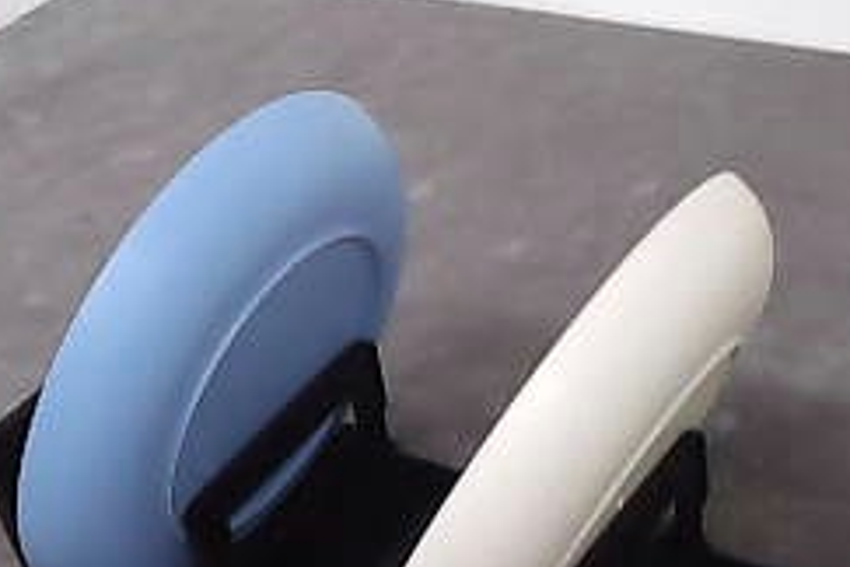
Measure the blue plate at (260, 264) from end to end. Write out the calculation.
Physical span ≈ 18.5 cm
Opposite edges: (29, 566), (376, 127)
Span in the image = sqrt((376 - 29)^2 + (566 - 127)^2) = 560 px
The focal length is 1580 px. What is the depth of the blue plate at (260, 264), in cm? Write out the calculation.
Depth = focal length * physical span / span in the image = 1580 * 18.5 / 560 = 52.2 cm
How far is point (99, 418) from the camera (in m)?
0.474
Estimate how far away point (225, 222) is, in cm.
48.0
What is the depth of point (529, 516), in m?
0.393
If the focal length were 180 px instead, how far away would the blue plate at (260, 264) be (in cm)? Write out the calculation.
Depth = focal length * physical span / span in the image = 180 * 18.5 / 560 = 5.9 cm
